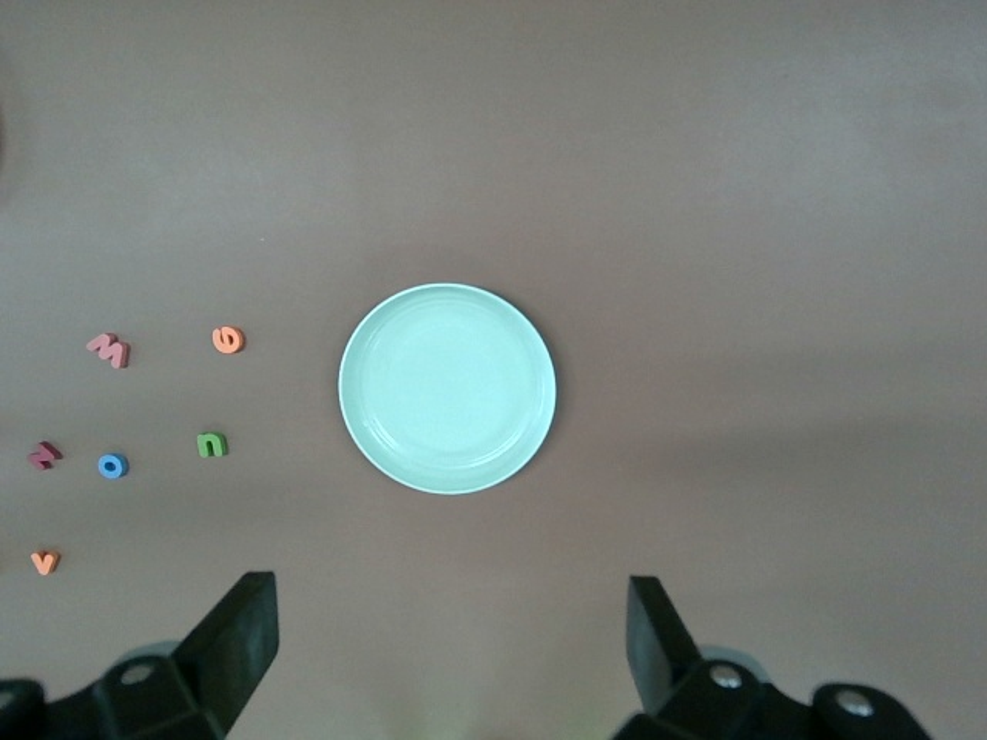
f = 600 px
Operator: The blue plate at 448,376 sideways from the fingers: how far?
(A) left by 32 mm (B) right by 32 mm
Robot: A
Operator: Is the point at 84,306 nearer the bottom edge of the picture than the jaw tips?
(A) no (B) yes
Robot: A
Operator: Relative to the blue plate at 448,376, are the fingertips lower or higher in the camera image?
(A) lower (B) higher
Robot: A
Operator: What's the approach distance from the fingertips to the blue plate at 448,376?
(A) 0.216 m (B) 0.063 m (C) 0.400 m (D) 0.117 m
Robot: C
